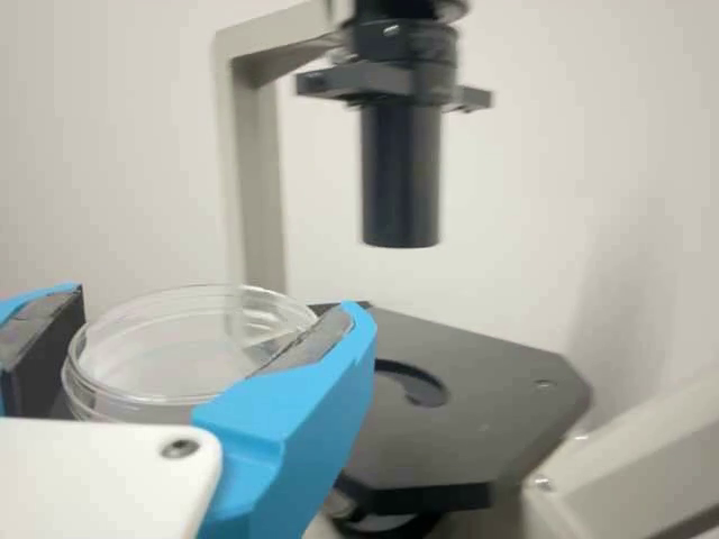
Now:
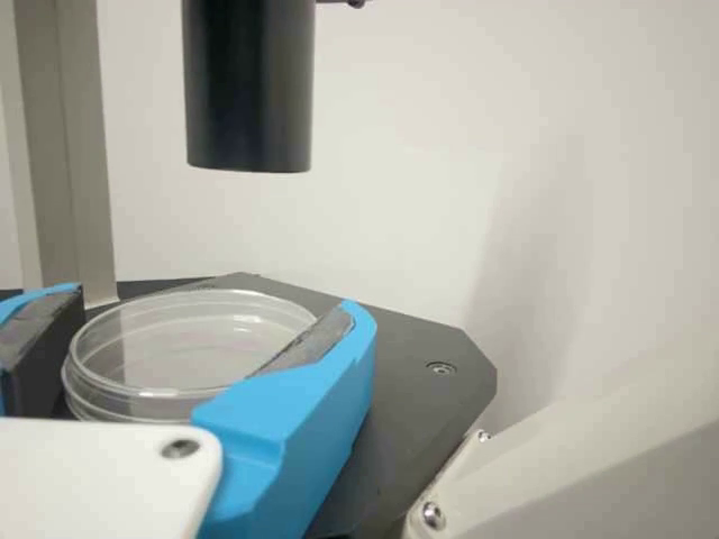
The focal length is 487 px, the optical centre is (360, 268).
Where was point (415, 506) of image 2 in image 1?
[528, 478]
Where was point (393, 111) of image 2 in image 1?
[492, 189]
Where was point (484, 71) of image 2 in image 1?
[569, 155]
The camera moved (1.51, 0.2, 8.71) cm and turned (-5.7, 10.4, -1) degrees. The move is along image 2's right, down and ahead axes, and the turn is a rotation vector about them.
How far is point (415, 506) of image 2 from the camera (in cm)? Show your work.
Match in image 1: (528, 478)
Lens distortion: small
Corrected for the turn = (528, 478) rotated by (5.7, -10.4, 1) degrees = (427, 417)
Disparity in y = 417 - 506 = -89 px
Pixels from centre = 417 - 268 = 149 px
Depth = (focal length * move down - pixels from centre * move ahead) / disparity = (487 * 0.2 - 149 * 8.71) / (-89) = (97.4 - 1297.79) / (-89) = -1200.39 / (-89) = 13.5 cm
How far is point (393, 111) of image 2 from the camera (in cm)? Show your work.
Match in image 1: (492, 189)
Lens distortion: small
Corrected for the turn = (492, 189) rotated by (5.7, -10.4, 1) degrees = (404, 143)
Disparity in y = 143 - 111 = 32 px
Pixels from centre = 143 - 268 = -125 px
Depth = (focal length * move down - pixels from centre * move ahead) / disparity = (487 * 0.2 - (-125) * 8.71) / 32 = (97.4 - (-1088.75)) / 32 = 1186.15 / 32 = 37.1 cm
